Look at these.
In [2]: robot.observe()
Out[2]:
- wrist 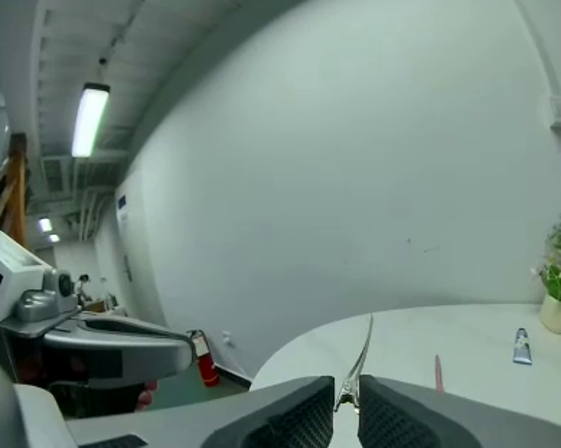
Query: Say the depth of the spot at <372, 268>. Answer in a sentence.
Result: Looking through the camera, the spot at <372, 268> is about 72.1 cm away.
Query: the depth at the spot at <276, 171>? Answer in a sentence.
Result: Seen from the camera, the spot at <276, 171> lies at a depth of 101.5 cm.
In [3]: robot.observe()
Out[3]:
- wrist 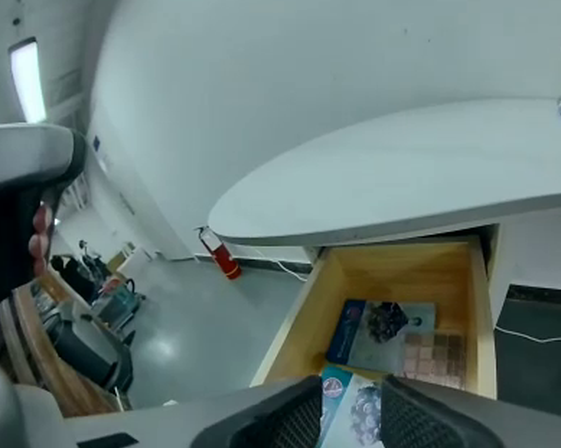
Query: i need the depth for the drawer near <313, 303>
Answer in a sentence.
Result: The camera is separated from the drawer near <313, 303> by 27.9 cm.
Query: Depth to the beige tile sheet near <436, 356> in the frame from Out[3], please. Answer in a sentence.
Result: The beige tile sheet near <436, 356> in the frame from Out[3] sits 18.1 cm from the camera.
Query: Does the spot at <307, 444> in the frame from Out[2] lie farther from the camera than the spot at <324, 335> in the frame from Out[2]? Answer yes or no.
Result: no
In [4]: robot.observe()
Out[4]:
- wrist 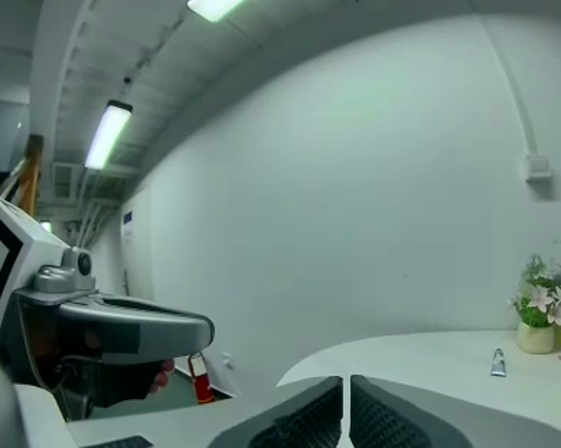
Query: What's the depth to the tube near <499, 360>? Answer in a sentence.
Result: The tube near <499, 360> has a depth from the camera of 28.6 cm.
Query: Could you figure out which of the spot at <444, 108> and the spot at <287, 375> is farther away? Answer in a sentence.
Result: Comparing the spot at <287, 375> and the spot at <444, 108>, the more distant object is the spot at <444, 108>.
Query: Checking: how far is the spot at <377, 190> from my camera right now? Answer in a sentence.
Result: From where the picture was taken, the spot at <377, 190> is about 84.2 cm away.
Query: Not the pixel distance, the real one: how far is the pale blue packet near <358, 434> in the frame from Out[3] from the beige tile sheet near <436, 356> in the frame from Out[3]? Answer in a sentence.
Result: The real-world distance between the pale blue packet near <358, 434> in the frame from Out[3] and the beige tile sheet near <436, 356> in the frame from Out[3] is approximately 13.2 cm.
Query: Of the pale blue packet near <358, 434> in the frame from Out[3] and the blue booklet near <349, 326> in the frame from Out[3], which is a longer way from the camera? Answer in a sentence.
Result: Of the pale blue packet near <358, 434> in the frame from Out[3] and the blue booklet near <349, 326> in the frame from Out[3], the one farther from the camera is the blue booklet.
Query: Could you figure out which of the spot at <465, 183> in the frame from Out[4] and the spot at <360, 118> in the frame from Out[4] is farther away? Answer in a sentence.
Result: As for the spot at <465, 183> in the frame from Out[4] and the spot at <360, 118> in the frame from Out[4], the farther away is the spot at <360, 118> in the frame from Out[4].
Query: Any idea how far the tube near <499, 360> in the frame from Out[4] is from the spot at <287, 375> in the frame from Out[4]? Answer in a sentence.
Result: The tube near <499, 360> in the frame from Out[4] and the spot at <287, 375> in the frame from Out[4] are 58.3 cm apart.
